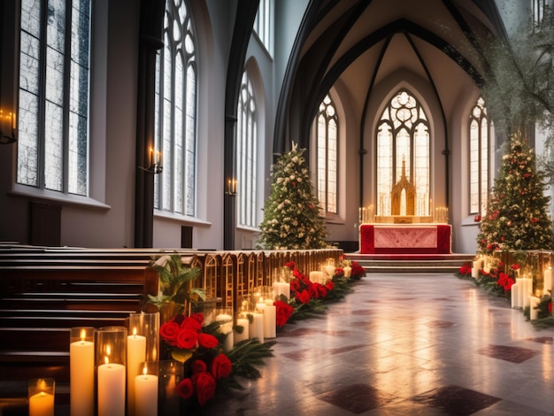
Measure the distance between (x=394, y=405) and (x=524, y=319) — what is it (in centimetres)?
418

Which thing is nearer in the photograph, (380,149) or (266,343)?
(266,343)

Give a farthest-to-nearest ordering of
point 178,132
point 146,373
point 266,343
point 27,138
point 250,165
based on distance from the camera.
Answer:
point 250,165 → point 178,132 → point 27,138 → point 266,343 → point 146,373

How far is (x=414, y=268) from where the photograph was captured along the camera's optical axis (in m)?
16.7

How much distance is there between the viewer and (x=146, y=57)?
9.36 meters

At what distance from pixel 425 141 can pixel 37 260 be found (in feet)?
75.4

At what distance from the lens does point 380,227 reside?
63.4ft

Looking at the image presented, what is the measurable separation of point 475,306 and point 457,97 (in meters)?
17.7

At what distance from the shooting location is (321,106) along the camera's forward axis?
23672mm

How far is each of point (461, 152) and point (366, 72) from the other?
5.28 meters

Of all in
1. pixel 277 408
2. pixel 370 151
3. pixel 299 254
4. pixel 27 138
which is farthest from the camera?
pixel 370 151

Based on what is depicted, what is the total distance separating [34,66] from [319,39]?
14.7 m

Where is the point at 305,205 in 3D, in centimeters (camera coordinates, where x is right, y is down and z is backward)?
(75, -6, -1454)

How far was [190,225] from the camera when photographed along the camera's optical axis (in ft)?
39.0

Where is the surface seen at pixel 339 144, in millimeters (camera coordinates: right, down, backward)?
(2723, -2762, -24469)

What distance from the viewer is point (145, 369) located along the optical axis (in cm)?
263

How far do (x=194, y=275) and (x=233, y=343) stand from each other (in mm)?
1013

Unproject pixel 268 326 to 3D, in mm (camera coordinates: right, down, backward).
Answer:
(-79, 1111, -5270)

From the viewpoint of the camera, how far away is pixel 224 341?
3.91 meters

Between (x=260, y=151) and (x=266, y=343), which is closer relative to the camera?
(x=266, y=343)

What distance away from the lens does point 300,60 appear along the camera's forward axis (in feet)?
65.6

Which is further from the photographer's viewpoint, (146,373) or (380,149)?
(380,149)

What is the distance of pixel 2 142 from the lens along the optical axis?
225 inches
